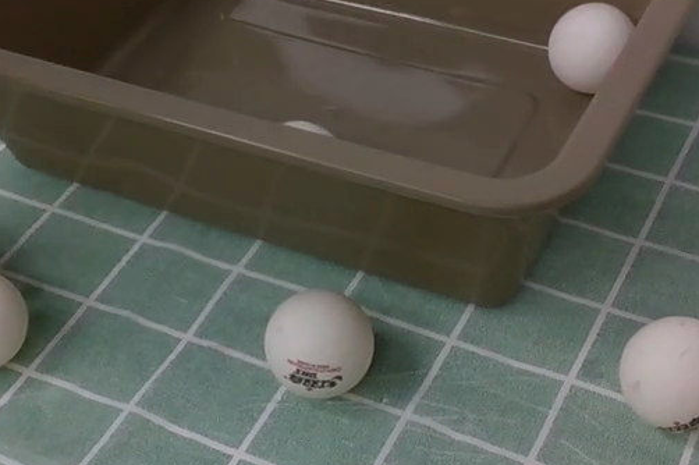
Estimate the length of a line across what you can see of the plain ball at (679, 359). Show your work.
Physical span: about 3.8 cm
Edges: (679, 318), (679, 429)
Apparent span = 429 - 318 = 111 px
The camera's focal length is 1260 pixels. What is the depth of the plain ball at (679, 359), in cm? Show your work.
Depth = focal length * physical span / apparent span = 1260 * 3.8 / 111 = 43.1 cm
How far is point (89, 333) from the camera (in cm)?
50.4
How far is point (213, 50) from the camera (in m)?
0.626
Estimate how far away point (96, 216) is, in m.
0.551
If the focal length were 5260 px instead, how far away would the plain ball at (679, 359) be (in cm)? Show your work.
Depth = focal length * physical span / apparent span = 5260 * 3.8 / 111 = 180.1 cm
